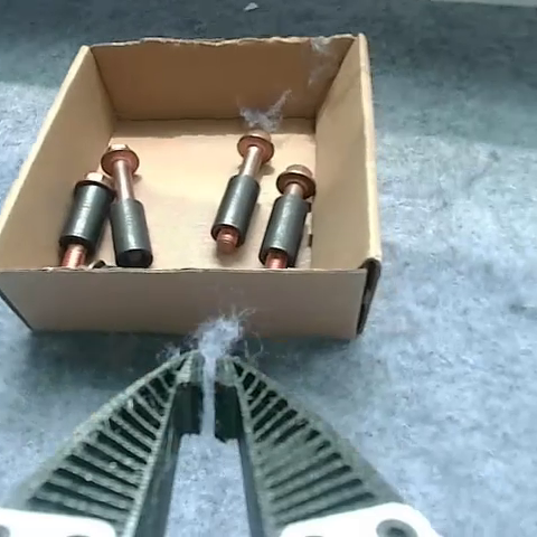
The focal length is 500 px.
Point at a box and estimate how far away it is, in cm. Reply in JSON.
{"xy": [178, 100], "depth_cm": 29.1}
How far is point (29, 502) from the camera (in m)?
0.08
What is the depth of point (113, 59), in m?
0.28
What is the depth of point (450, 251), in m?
0.24
